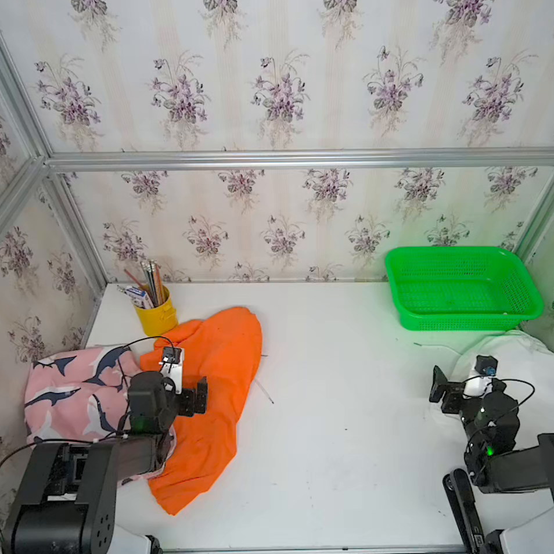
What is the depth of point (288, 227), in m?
1.149
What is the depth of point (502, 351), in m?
1.024
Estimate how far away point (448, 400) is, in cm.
83.8
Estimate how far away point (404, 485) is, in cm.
86.7
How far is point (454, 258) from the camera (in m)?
1.207
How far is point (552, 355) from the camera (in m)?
1.029
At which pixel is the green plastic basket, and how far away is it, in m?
(435, 289), 1.227 m
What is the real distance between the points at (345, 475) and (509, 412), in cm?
34.6
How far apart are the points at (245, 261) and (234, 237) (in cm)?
8.5
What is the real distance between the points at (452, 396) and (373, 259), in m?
0.519
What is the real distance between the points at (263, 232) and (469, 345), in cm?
61.4
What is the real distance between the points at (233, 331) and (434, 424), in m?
0.517
